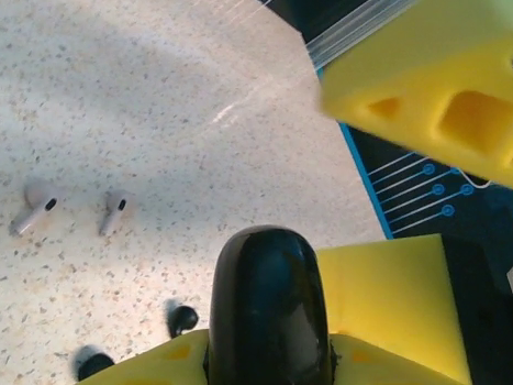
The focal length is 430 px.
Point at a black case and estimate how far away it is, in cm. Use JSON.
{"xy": [268, 345], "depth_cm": 6.3}
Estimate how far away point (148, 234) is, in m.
0.272
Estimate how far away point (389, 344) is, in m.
0.122
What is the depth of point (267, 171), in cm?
44.0
